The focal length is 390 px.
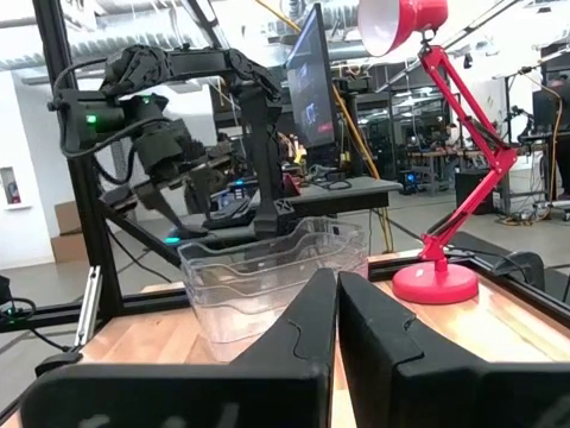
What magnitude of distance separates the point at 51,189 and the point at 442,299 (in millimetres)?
5542

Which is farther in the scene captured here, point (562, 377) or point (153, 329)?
point (153, 329)

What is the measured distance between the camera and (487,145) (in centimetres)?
68.6

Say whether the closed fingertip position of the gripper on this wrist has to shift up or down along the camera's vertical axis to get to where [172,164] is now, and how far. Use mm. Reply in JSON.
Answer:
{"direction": "up", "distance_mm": 85}

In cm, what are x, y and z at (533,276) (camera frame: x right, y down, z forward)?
(43.9, 11.0, 65.7)

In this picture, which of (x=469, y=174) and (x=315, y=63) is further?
(x=469, y=174)

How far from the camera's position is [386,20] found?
59.6 centimetres

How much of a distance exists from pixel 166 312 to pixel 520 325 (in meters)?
0.610

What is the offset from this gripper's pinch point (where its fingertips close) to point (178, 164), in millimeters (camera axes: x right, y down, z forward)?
(-157, -85, 414)

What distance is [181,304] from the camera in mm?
772

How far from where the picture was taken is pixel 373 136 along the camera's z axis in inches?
216.22

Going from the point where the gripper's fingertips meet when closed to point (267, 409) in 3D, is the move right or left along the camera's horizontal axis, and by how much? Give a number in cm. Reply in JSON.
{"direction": "left", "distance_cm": 1.7}

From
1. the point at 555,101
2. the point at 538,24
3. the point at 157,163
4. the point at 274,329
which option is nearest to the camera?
the point at 274,329

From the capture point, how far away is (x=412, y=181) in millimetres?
5525

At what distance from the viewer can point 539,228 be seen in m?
3.591

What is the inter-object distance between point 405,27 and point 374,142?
5.101 m

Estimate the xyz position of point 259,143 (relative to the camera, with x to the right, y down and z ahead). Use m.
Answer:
(-0.047, -0.133, 0.731)

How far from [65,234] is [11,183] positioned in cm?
91.5

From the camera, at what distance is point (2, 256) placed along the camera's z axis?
493.7cm

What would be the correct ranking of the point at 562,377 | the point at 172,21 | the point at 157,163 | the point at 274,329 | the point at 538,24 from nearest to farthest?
the point at 562,377, the point at 274,329, the point at 157,163, the point at 172,21, the point at 538,24

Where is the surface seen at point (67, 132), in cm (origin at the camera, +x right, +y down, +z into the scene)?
(-26.8, -10.0, 48.6)

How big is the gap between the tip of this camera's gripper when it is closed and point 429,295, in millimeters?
573

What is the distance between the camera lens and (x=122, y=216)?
2.476ft

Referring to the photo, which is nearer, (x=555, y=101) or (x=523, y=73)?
(x=555, y=101)

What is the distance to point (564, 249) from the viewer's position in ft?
9.680

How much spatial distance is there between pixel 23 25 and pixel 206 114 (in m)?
2.050

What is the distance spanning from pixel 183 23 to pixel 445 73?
425.3 cm
